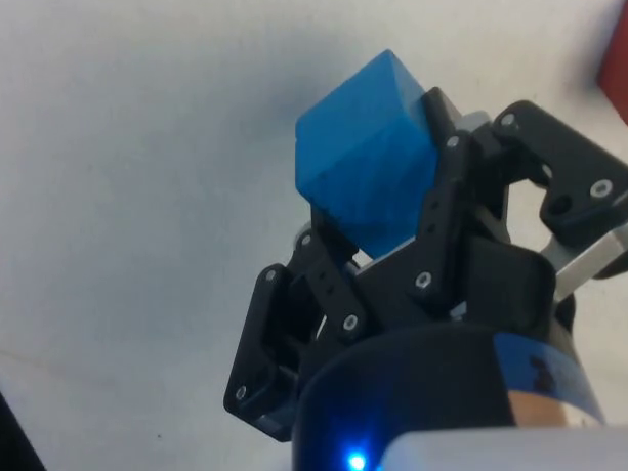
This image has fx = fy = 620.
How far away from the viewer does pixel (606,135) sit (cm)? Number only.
35.8
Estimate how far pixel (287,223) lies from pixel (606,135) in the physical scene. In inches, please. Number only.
7.7
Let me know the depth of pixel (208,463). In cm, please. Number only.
59.9
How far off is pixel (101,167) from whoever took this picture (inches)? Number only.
14.9
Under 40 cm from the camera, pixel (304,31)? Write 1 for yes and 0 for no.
1
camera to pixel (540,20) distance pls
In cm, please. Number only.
31.5
